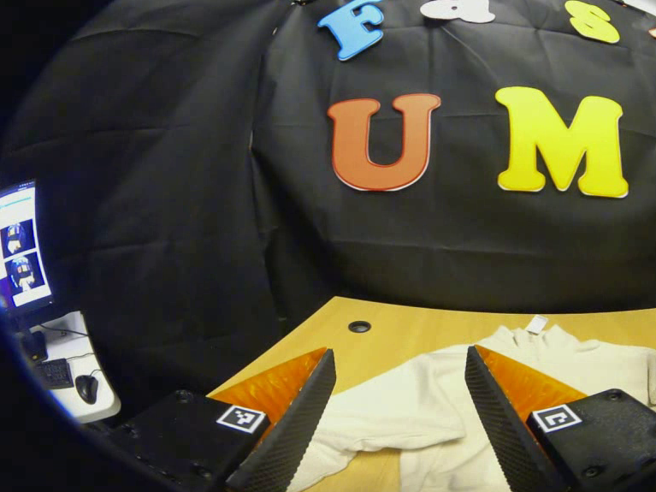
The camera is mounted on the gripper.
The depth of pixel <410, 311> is 64.9 centimeters.
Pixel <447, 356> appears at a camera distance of 44.0 centimeters.
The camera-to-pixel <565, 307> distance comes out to 49.3 centimeters.
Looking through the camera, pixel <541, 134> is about 43.4 centimeters away.
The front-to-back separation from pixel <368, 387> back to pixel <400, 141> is 25.7 centimeters.
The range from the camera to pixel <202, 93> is 63.6 centimeters.
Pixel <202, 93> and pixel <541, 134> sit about 92.8 centimeters from each other.
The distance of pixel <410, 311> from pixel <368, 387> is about 31.9 centimeters.
